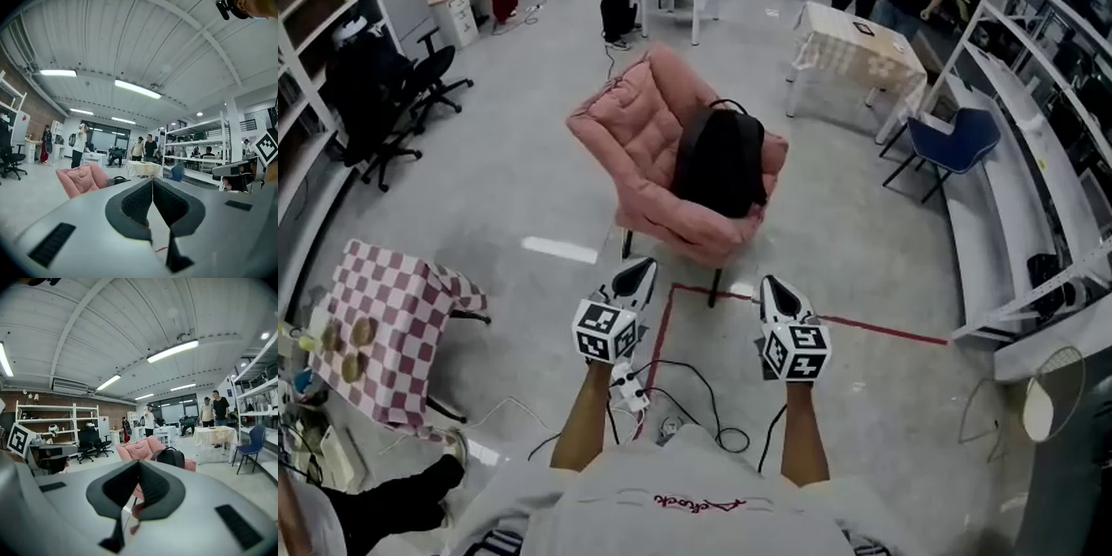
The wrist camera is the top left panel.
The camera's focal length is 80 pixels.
How far back from the lens is pixel x=109, y=73?
Answer:
The depth is 1.81 m.
What's the distance between pixel x=214, y=87 and the pink chair at x=82, y=182?
Answer:
I get 3.10 m.
Looking at this photo, what's the depth of the pink chair at x=82, y=182?
Answer:
Its depth is about 0.62 m.
is pixel x=118, y=111 nearer to camera compared to pixel x=177, y=83
Answer:
no
Say the depth of pixel x=109, y=86.
Answer:
Maybe 2.33 m.
Measure how far pixel x=206, y=125 and pixel x=109, y=86 are from each other.
Answer:
Looks like 3.02 m.
Estimate depth: pixel x=214, y=87.
Answer:
1.38 m, roughly.
Estimate, in the real 3D scene, the distance from pixel x=118, y=111 to pixel x=177, y=83.
Answer:
About 2.99 m, straight-line.
